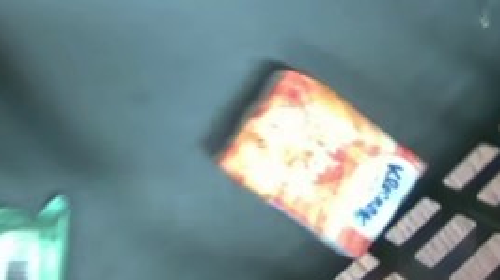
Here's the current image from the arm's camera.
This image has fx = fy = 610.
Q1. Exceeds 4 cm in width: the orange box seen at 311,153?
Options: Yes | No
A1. Yes

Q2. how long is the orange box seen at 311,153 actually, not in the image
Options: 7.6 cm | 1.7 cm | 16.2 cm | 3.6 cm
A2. 7.6 cm

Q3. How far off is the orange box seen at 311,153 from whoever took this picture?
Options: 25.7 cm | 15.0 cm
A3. 25.7 cm

